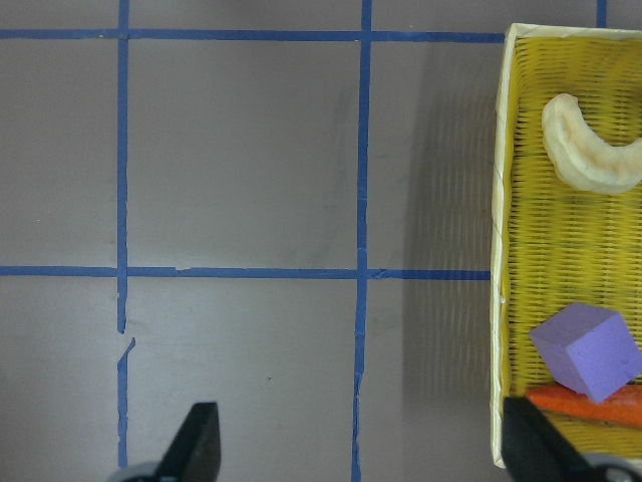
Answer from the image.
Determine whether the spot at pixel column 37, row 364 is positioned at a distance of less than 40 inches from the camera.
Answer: yes
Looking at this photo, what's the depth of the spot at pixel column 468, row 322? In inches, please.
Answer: approximately 18.7 inches
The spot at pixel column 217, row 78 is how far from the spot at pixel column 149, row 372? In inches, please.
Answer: approximately 12.0 inches
